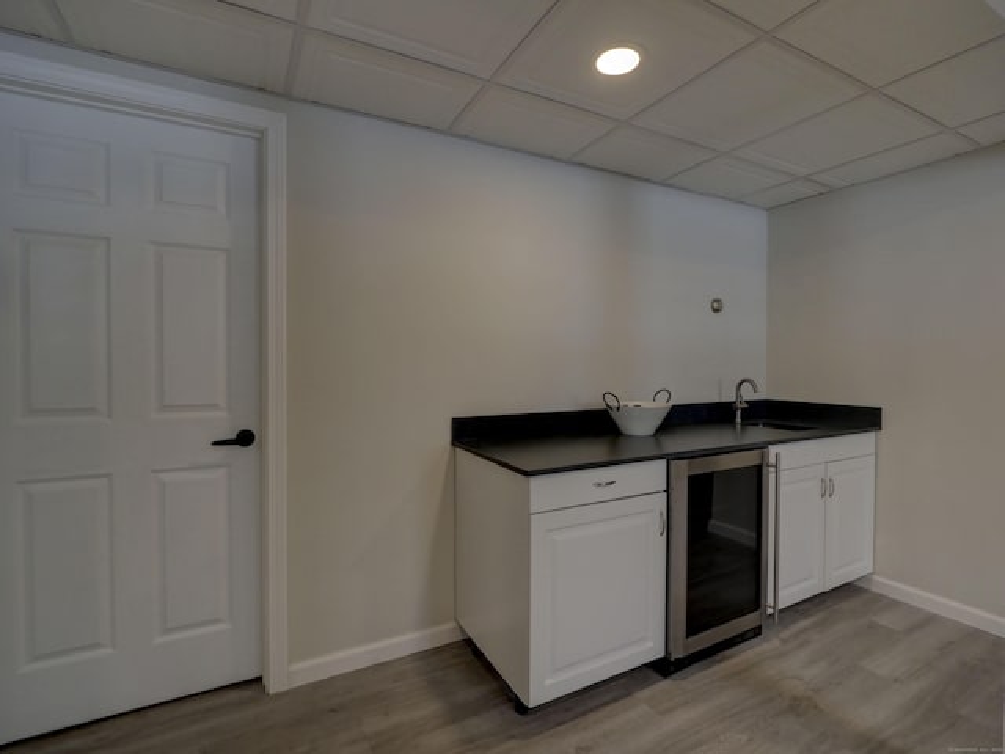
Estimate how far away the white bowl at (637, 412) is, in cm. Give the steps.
Edges: (602, 402), (671, 402)
Physical size ≈ 34.5 cm
Size in pixels = 671 - 602 = 69 px
Focal length ≈ 490 px
Distance = focal length × physical size / size in pixels = 490 × 34.5 / 69 = 245.0 cm
